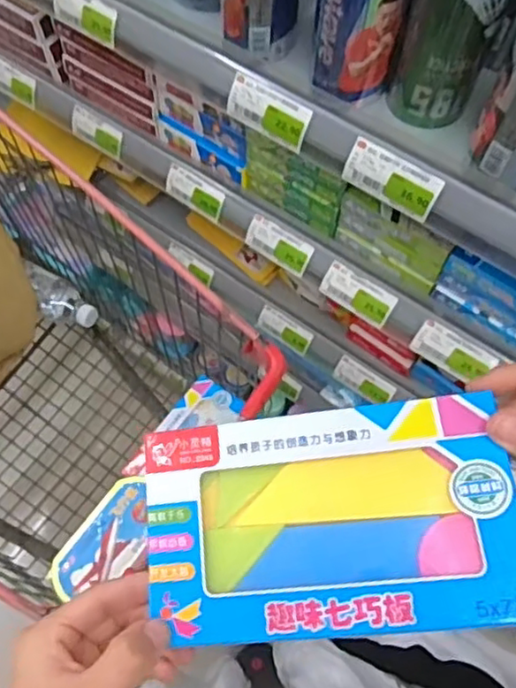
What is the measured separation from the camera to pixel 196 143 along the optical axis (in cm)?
72.6

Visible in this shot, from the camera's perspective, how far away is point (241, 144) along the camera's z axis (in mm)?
690

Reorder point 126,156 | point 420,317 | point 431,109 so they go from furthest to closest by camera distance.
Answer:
point 126,156 > point 420,317 > point 431,109

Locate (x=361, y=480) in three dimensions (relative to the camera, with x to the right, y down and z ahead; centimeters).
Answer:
(4.7, 6.4, 30.6)

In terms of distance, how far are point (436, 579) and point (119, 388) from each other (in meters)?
0.74

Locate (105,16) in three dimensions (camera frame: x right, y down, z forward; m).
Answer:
(-0.147, -0.312, 0.618)

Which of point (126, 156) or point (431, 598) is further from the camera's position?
point (126, 156)

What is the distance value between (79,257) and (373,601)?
1061mm

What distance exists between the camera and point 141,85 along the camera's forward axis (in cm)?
71.3

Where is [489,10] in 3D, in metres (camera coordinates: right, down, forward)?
(0.152, -0.221, 0.455)

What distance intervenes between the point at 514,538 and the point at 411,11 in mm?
379

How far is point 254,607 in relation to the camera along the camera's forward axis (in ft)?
0.94

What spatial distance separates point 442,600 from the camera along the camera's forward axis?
0.28m

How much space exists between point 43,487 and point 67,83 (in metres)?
0.54

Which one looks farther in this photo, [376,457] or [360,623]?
[376,457]

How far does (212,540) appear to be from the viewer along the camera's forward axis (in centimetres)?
30.1

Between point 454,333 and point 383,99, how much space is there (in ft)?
0.81

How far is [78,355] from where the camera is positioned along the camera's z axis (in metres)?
0.99

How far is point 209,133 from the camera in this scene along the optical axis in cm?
70.1

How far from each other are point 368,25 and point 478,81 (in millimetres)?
107

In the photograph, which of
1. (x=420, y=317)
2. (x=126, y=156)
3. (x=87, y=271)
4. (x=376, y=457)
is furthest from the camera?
(x=87, y=271)

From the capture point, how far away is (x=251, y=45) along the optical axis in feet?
1.83
